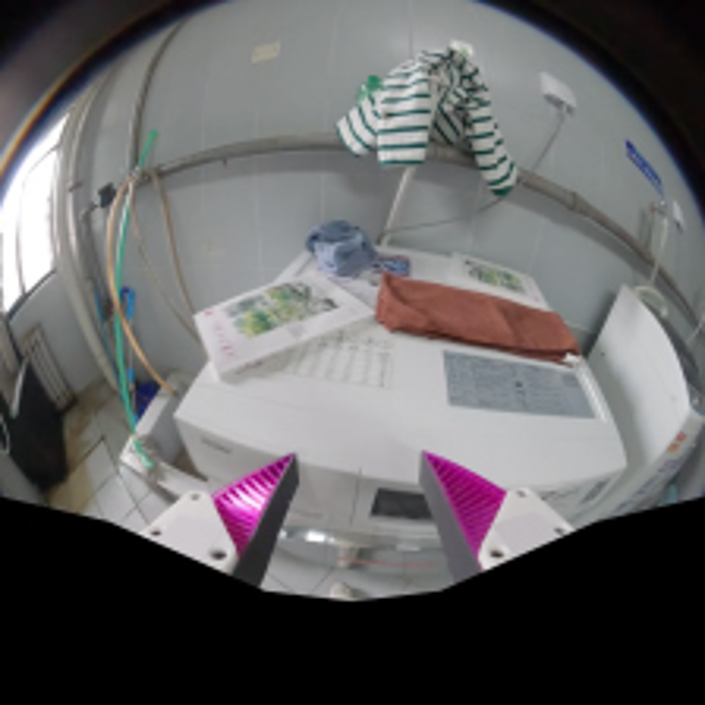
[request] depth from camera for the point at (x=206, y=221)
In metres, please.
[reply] roughly 0.729 m
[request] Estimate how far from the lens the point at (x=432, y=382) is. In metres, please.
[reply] roughly 0.317 m
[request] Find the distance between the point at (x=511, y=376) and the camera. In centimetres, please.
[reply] roughly 33.1 cm
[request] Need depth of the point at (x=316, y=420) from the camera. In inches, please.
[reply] roughly 10.5 in
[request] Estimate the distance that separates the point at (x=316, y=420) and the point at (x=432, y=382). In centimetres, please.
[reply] roughly 14.4 cm
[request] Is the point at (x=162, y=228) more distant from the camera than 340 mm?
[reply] yes
